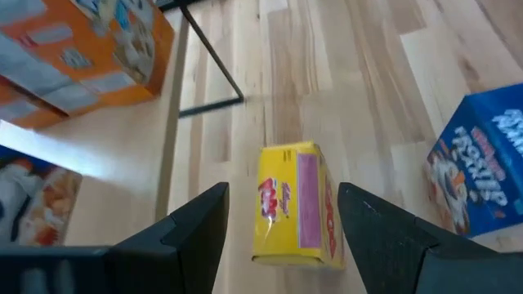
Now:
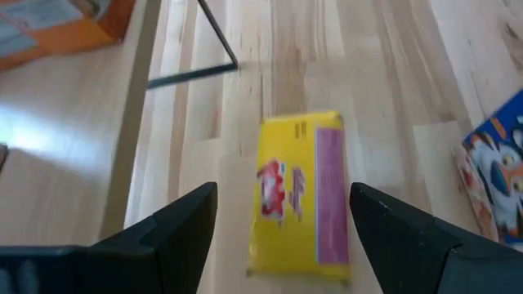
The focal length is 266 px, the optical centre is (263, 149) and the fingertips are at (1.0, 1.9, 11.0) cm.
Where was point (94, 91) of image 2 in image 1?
[141, 133]
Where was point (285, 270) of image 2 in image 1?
[278, 255]
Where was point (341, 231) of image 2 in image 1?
[317, 225]
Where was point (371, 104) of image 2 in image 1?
[355, 128]
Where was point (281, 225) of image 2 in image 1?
[274, 223]
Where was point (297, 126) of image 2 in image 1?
[284, 152]
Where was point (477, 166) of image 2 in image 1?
[437, 177]
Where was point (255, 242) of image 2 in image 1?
[257, 236]
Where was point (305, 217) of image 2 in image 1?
[291, 217]
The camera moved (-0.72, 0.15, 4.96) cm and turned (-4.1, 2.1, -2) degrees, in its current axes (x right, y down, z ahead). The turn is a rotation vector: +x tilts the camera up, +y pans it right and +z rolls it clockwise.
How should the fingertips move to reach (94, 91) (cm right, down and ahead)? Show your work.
In image 1: (141, 133)
Lens distortion: small
With the camera's turn undone = (141, 133) rotated by (4.1, -2.1, 2) degrees = (129, 109)
Parallax in x = 129 - 94 = 35 px
Pixels from centre = 129 - 263 = -134 px
Depth = (focal length × move right - pixels from centre × move ahead) / parallax = (266 × (-0.72) - (-134) × 4.96) / 35 = (-191.52 - (-664.64)) / 35 = 473.12 / 35 = 13.5 cm
Right of the camera = (x - centre x) × depth / focal length = (94 - 263) × 13.5 / 266 = -8.6 cm
Down from the camera = (y - centre y) × depth / focal length = (91 - 149) × 13.5 / 266 = -2.9 cm
From the fingertips = (right, down, depth) - fingertips = (-8.6, -2.9, 13.5) - (1.0, 1.9, 11.0) = (-9.6, -4.8, 2.5) cm
Between the fingers? no
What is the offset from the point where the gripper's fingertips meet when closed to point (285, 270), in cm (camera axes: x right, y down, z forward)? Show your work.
In image 1: (278, 255)
Lens distortion: small
With the camera's turn undone = (278, 255) rotated by (4.1, -2.1, 2) degrees = (265, 234)
Parallax in y = 234 - 270 = -36 px
Pixels from centre = 234 - 149 = 85 px
Depth = (focal length × move down - pixels from centre × move ahead) / parallax = (266 × 0.15 - 85 × 4.96) / (-36) = (39.9 - 421.6) / (-36) = -381.7 / (-36) = 10.6 cm
Right of the camera = (x - centre x) × depth / focal length = (285 - 263) × 10.6 / 266 = 0.9 cm
Down from the camera = (y - centre y) × depth / focal length = (270 - 149) × 10.6 / 266 = 4.8 cm
From the fingertips = (right, down, depth) - fingertips = (0.9, 4.8, 10.6) - (1.0, 1.9, 11.0) = (-0.1, 2.9, -0.4) cm
Between the fingers? no
